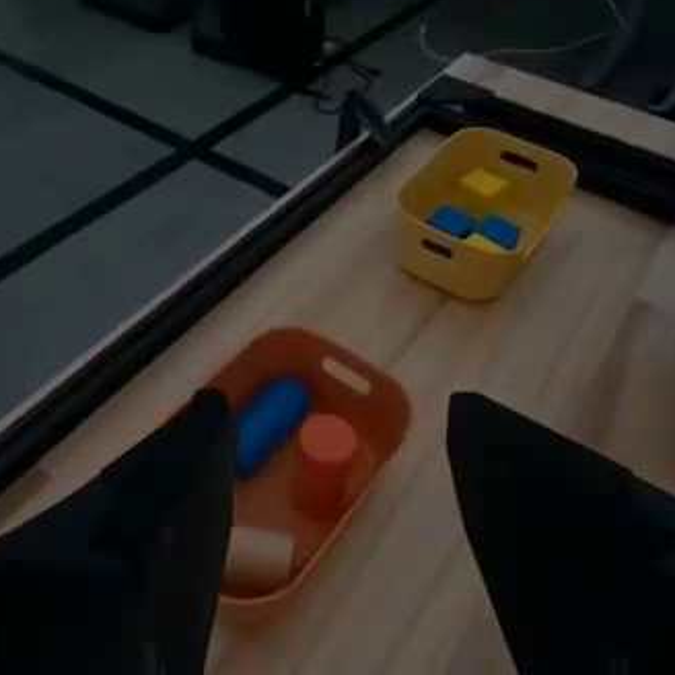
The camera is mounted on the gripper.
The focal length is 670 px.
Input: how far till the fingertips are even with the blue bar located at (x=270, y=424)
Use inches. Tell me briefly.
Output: 9.6in.
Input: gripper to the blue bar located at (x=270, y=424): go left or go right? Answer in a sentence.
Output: I'd say left.
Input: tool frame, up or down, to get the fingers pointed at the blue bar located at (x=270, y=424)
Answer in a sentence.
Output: You'd move down.
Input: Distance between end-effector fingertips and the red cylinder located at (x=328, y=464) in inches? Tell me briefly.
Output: Looks like 9.2in.
